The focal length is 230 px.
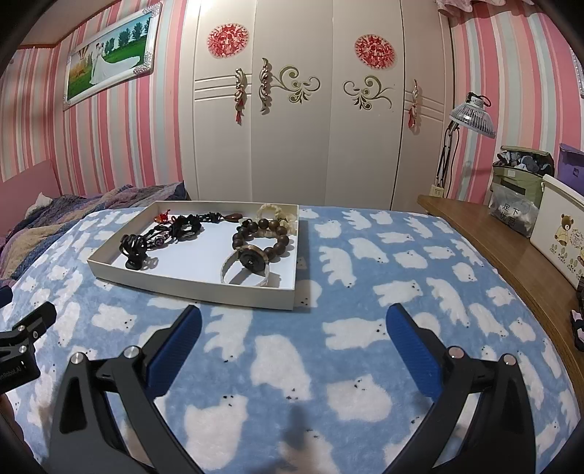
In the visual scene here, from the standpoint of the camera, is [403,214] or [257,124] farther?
[257,124]

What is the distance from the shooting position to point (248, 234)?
38.0 centimetres

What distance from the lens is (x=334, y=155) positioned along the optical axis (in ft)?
3.642

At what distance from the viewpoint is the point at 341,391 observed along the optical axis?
0.541 ft

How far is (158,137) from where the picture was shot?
4.931ft

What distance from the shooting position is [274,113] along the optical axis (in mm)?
987

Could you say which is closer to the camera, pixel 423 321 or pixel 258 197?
pixel 423 321

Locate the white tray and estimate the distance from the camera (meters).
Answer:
(190, 283), 0.238 meters

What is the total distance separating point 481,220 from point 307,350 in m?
0.723

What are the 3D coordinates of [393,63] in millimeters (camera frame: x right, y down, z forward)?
(541, -939, 834)

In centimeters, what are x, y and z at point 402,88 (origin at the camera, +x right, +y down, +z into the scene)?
(59.1, -81.5, 90.1)

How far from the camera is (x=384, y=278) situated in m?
0.304

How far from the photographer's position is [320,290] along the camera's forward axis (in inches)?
11.19

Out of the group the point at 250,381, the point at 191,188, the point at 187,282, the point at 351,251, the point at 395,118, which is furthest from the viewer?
the point at 191,188

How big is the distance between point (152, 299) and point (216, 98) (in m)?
1.062

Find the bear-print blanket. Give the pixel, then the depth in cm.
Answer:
[365,255], 35.4 cm

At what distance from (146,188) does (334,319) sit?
1.617 m

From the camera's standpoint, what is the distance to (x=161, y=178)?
1676mm

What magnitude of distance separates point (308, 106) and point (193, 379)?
1149mm
